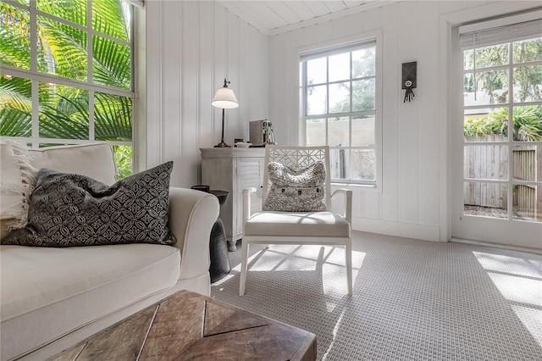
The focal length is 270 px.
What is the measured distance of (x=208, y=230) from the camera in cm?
133

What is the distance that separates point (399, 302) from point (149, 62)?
252 cm

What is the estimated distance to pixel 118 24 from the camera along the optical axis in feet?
7.23

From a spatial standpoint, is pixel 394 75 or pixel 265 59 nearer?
pixel 394 75

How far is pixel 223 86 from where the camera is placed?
2.96 meters

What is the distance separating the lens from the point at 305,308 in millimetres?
1523

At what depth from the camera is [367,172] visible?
10.5 feet

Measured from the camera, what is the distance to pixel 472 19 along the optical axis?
8.52 feet

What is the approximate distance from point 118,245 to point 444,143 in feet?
9.41

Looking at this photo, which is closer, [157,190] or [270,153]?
[157,190]

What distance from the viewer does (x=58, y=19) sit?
183 centimetres

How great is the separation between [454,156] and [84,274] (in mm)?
3150

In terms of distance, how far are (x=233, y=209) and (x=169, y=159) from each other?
2.37ft

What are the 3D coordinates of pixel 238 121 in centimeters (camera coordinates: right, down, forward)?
(-38, -69, 324)

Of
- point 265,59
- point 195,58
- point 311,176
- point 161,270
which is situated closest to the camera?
point 161,270

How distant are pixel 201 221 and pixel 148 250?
0.84 feet

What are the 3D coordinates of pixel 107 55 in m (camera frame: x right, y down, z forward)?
(-1.27, -0.97, 2.13)

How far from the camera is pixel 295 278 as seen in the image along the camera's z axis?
6.25 feet

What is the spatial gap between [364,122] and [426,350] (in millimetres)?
2487

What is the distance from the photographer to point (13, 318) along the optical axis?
728 millimetres

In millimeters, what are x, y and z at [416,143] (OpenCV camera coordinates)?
(1501, -381, 2836)

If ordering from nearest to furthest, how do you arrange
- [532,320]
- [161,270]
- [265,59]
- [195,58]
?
[161,270], [532,320], [195,58], [265,59]

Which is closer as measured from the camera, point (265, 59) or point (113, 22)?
point (113, 22)
